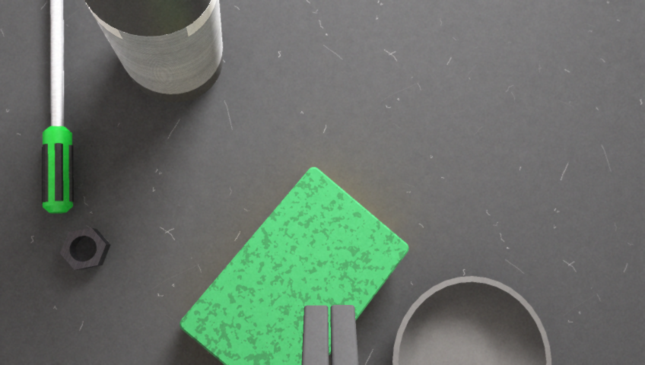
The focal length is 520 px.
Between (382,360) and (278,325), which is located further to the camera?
(382,360)

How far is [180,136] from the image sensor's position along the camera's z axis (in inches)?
11.39

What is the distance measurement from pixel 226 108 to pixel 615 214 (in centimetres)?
24.6

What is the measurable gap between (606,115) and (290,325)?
0.241m

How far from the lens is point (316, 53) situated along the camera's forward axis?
0.309 metres

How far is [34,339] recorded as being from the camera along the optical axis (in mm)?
263

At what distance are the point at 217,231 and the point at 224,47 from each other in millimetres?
106

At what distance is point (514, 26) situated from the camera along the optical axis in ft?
1.091

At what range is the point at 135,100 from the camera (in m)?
0.288

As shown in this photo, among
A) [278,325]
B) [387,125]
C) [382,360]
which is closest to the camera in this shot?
[278,325]

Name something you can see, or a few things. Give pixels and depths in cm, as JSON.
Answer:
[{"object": "sponge", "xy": [294, 274], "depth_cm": 26.0}, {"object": "screwdriver", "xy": [57, 133], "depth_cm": 26.6}, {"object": "bowl", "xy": [471, 327], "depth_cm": 29.5}, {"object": "nut", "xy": [72, 243], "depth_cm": 26.5}]

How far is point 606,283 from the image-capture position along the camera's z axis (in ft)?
1.037

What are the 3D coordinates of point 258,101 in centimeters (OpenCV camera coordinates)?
(-3.6, -4.7, 29.9)

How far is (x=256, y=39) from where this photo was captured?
305 mm

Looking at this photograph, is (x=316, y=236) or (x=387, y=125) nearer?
(x=316, y=236)

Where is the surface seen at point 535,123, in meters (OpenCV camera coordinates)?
(0.133, -0.037, 0.325)

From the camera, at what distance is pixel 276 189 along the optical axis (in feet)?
0.962

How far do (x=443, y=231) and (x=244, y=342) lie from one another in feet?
0.428
